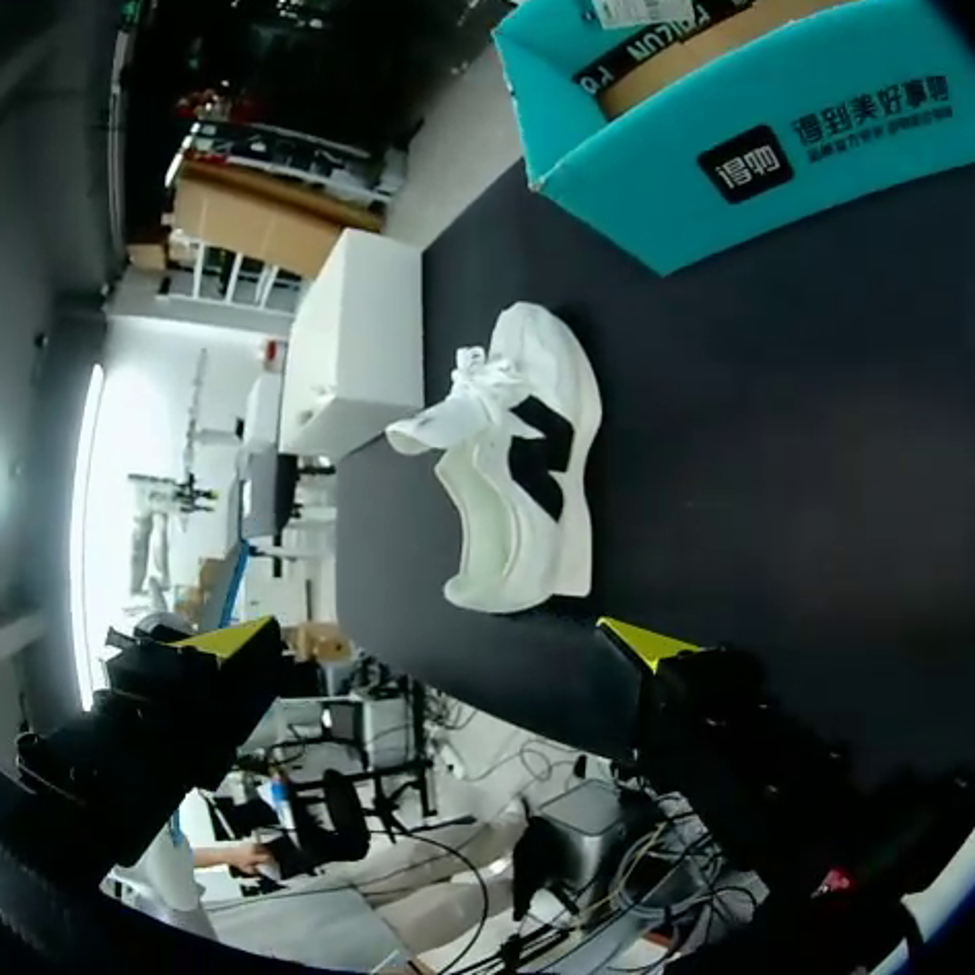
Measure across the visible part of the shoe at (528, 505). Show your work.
Actual size ≈ 24.0 cm
Edges: (469, 348), (561, 593)
Size in pixels = √((561 - 469)² + (593 - 348)²) = 262 px
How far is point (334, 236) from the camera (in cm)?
303.5
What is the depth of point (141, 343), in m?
3.990
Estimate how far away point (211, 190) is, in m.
2.468
